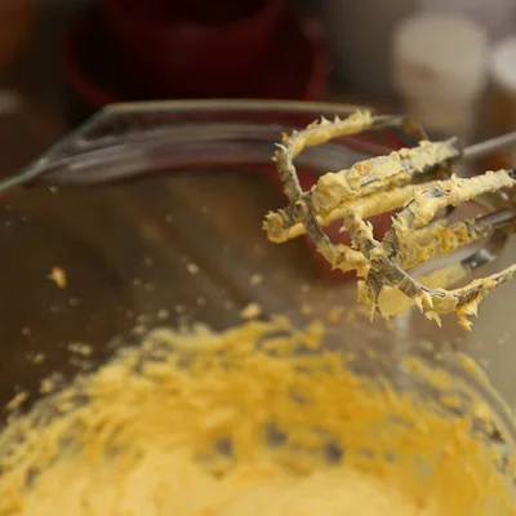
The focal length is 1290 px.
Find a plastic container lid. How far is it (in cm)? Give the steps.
Position in the image: (440, 57)
Opposite edges: (392, 49), (486, 65)
Apparent size = √((486 - 392)² + (65 - 49)²) = 95 px
Actual size ≈ 5.9 cm
Distance = focal length · actual size / apparent size = 1290 · 5.9 / 95 = 80.1 cm
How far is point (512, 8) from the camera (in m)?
0.85
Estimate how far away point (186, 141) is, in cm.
62.0
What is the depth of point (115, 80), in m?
0.81
